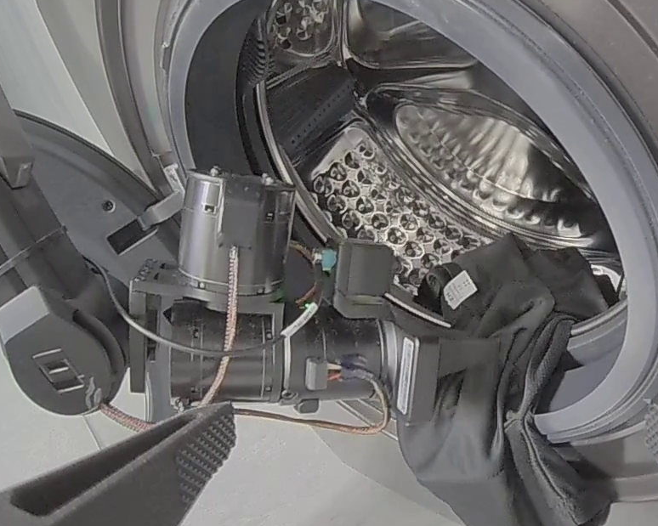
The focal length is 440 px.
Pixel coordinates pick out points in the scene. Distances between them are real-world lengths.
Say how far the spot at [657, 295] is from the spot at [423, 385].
13.4 cm.

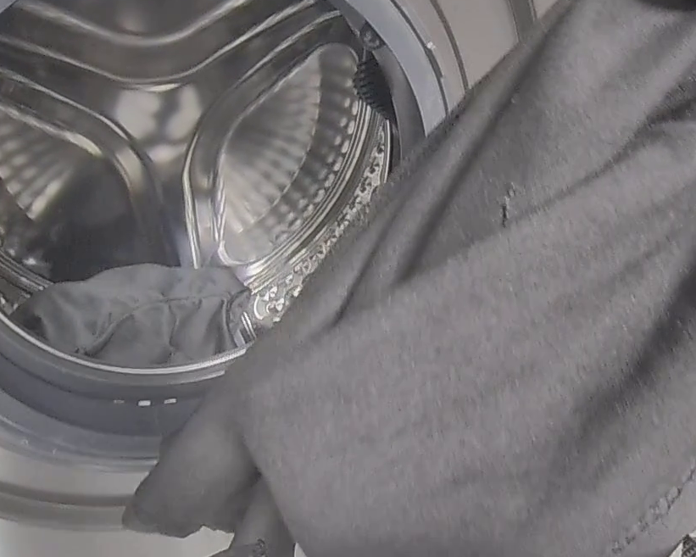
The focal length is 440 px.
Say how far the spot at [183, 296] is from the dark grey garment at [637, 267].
42.9 cm.

